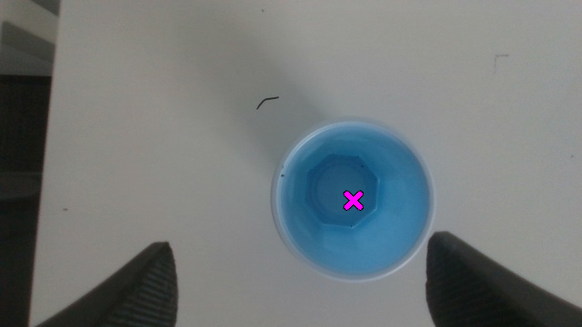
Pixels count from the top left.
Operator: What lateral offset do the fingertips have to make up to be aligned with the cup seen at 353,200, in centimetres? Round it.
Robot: 3 centimetres to the right
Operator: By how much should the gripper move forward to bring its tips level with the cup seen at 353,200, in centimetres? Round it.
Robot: 12 centimetres
